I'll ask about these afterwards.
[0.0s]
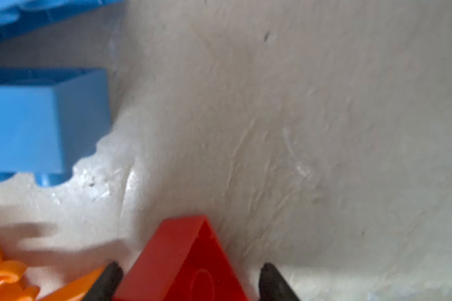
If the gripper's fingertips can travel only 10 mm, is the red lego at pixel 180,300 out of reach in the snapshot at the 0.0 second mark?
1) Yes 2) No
1) Yes
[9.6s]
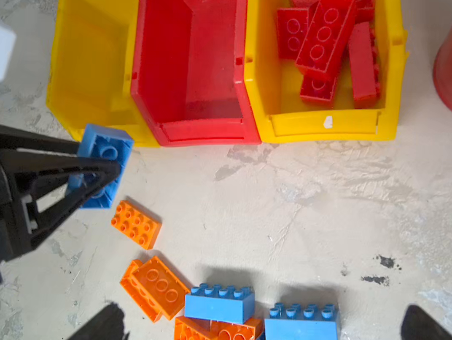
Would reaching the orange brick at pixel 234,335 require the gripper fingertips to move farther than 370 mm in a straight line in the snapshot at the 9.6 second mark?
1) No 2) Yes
1) No
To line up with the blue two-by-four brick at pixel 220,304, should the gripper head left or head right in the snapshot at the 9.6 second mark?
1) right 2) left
2) left
